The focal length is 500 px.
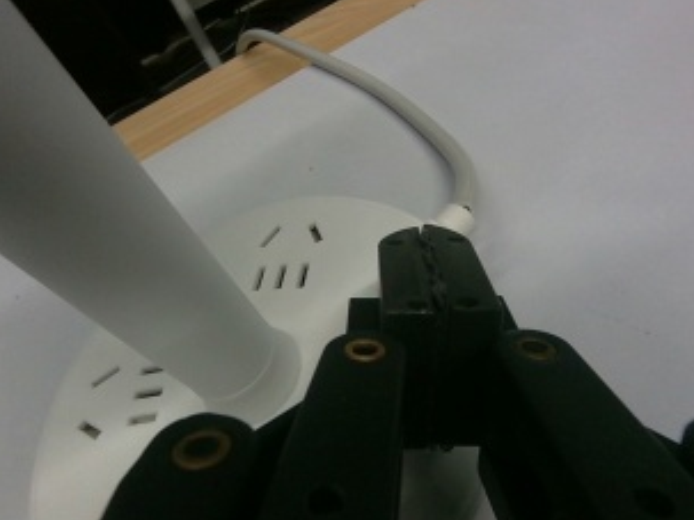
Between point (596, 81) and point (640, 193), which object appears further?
point (596, 81)

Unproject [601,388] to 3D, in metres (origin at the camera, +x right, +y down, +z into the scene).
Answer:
(0.033, 0.017, 0.062)

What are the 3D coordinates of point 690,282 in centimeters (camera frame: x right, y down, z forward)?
(9.1, 0.6, 12.6)

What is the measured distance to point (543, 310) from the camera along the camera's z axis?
0.135 meters

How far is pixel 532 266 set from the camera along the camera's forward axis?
0.144 metres

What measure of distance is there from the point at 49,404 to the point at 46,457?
5.9 cm

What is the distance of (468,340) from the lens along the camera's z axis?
7.7 centimetres

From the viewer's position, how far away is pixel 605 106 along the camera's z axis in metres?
0.174

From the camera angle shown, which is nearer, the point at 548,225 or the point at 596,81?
the point at 548,225

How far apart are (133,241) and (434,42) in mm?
203

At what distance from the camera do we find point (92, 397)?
12.7 cm

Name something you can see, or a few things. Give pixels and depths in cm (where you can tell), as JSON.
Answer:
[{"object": "white cable", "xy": [392, 106]}, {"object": "white stem", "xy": [35, 172], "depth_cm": 6.2}]

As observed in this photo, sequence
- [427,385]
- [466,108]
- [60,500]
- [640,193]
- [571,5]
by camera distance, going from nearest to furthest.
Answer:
[427,385]
[60,500]
[640,193]
[466,108]
[571,5]

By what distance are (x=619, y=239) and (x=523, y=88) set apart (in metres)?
0.083

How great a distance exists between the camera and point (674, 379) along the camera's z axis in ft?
0.373

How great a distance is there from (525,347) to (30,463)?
16.0cm

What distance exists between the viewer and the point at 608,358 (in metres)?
0.121

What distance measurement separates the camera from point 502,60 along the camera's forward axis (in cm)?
20.9
